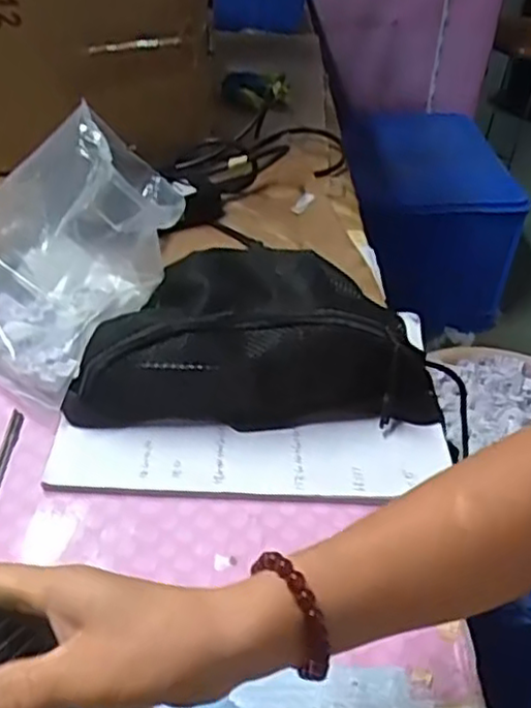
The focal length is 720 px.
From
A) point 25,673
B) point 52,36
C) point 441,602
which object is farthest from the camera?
point 52,36

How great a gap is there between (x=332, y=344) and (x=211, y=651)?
300mm

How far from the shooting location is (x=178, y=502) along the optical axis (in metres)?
0.512

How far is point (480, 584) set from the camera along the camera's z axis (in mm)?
333

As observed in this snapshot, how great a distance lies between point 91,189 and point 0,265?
13.5 centimetres

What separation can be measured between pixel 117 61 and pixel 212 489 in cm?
59.7

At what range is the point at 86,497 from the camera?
1.658ft

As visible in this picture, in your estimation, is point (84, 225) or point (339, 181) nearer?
point (84, 225)

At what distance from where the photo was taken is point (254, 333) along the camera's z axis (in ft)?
1.758

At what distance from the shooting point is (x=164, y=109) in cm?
93.8

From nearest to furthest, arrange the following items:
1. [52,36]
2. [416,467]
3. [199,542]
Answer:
[199,542] → [416,467] → [52,36]

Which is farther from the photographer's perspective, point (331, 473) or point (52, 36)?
point (52, 36)

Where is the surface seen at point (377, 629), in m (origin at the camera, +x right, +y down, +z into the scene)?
(0.051, 0.124, 0.319)

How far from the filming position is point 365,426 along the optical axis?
1.859 feet

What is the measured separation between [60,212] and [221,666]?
17.64 inches

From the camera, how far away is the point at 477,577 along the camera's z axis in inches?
12.96

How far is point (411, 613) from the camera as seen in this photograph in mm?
324

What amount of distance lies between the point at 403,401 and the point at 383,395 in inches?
0.81

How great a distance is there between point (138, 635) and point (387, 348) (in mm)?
340

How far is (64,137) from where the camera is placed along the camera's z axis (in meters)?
0.652

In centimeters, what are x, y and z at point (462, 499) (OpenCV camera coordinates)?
(9.2, 6.8, 33.5)

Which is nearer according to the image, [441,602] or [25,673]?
[25,673]

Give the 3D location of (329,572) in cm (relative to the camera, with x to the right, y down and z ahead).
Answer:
(2.7, 9.3, 30.3)
